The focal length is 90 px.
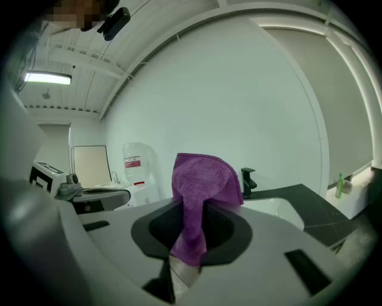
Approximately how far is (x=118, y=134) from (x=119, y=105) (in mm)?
657

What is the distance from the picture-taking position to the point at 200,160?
0.11 m

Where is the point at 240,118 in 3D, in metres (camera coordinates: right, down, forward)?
(0.328, -0.238, 0.551)

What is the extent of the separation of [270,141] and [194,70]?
34.61 inches

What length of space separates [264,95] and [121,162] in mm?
2087

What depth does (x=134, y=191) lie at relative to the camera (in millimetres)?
719

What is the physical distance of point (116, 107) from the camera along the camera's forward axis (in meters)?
1.50

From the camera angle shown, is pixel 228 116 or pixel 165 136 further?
pixel 165 136

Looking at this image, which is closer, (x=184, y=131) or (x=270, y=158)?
(x=270, y=158)

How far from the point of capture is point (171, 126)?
2.669 ft

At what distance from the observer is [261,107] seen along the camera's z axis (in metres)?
0.48

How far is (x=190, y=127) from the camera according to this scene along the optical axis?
726 millimetres

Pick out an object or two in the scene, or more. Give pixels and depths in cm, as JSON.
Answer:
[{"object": "cloth", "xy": [200, 185], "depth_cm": 9.8}]

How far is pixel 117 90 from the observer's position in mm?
1418

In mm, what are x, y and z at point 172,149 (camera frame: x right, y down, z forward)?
(-187, -34, 825)

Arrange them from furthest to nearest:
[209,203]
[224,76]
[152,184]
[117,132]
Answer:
1. [117,132]
2. [152,184]
3. [224,76]
4. [209,203]

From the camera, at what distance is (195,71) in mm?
664

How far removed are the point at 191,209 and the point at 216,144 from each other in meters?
0.59
